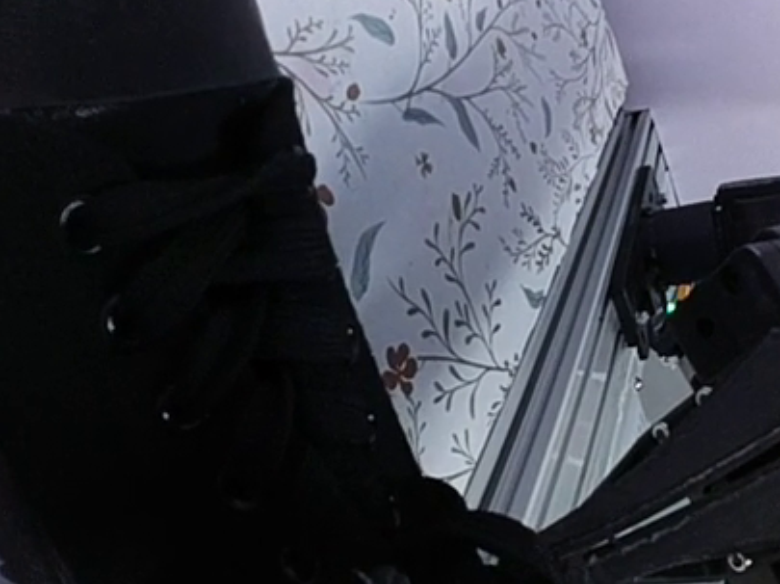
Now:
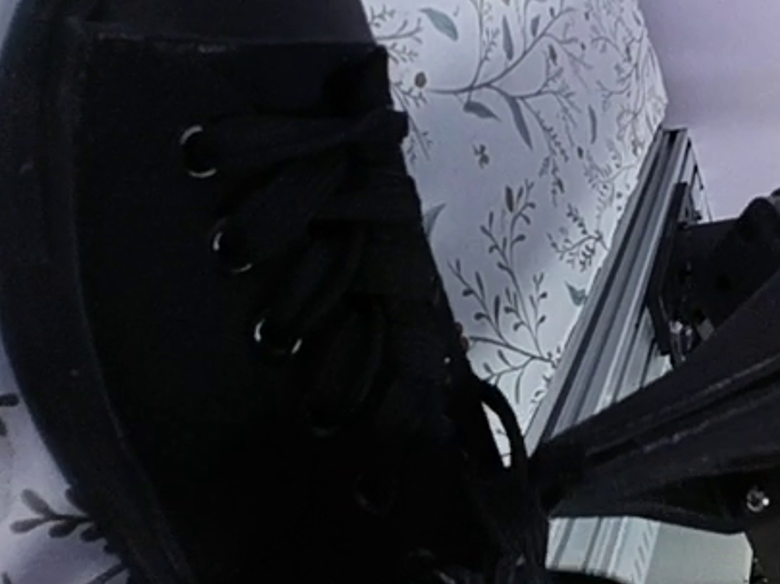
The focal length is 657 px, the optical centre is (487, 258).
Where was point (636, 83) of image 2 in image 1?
[593, 68]
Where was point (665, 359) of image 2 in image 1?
[632, 352]
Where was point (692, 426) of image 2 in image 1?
moved
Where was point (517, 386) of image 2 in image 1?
[471, 400]
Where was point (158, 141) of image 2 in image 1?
[38, 221]
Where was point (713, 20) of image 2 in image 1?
out of view
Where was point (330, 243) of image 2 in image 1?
[230, 311]
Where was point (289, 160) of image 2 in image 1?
[178, 228]
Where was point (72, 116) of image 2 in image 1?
out of view
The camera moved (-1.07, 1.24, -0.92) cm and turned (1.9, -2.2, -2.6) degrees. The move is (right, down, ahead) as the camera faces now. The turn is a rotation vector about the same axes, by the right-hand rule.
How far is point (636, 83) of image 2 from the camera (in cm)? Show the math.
In image 1: (593, 68)
Lens distortion: small
With the camera's turn undone = (593, 68) rotated by (-1.9, 2.2, 2.6) degrees = (626, 96)
Parallax in y = 96 - 83 = 13 px
Pixels from centre = 96 - 258 = -162 px
Depth = (focal length * move down - pixels from centre * move ahead) / parallax = (657 * 1.24 - (-162) * (-0.92)) / 13 = (814.68 - 149.04) / 13 = 665.64 / 13 = 51.2 cm
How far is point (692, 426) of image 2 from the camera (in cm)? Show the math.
In image 1: it moved, so can't triangulate
Estimated depth ~ 12.7 cm
